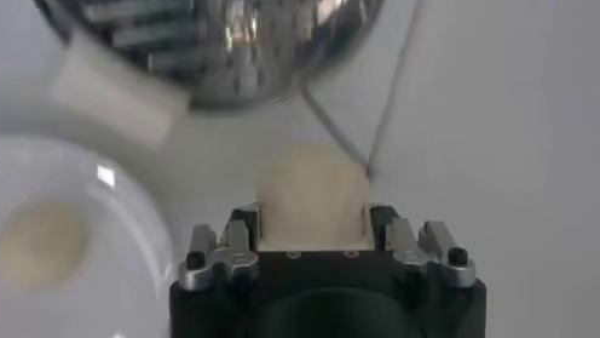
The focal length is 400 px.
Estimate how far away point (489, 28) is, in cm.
71.5
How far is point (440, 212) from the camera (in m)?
0.64
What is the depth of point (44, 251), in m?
0.41
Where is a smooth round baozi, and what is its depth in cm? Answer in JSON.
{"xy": [40, 250], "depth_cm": 40.5}
